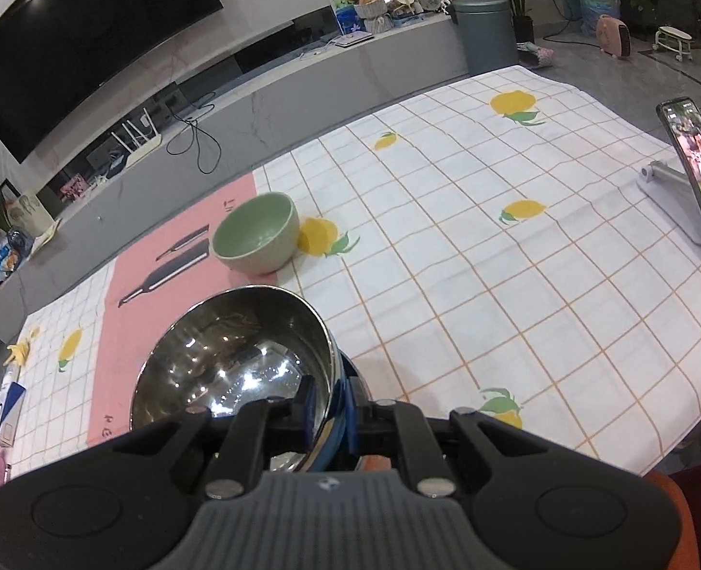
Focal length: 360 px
Query: How far from the camera would you say point (236, 72) is?
[a] 188.8 inches [b] 56.1 inches [c] 30.6 inches [d] 102.9 inches
Result: b
Query: Work out how far point (204, 271) is from the camera's viewpoint.
[a] 28.3 inches [b] 16.9 inches
Result: b
Query: What's farther from the viewpoint: point (49, 169) or point (571, 356)?
[a] point (49, 169) [b] point (571, 356)
Result: a
Query: camera to point (384, 12) longer than camera to point (249, 336)?
[a] No [b] Yes
Result: b
Query: Would point (555, 386) be more than 14 inches from the camera in this shot?
[a] No [b] Yes
Result: a
Query: how far between point (204, 271) and point (249, 336)
[a] 10.8 inches [b] 21.8 inches [c] 15.3 inches
Result: a
Query: Not the pixel distance, the real one: how far is point (384, 12) from point (571, 356)?
[a] 63.7 inches [b] 45.3 inches
Result: a
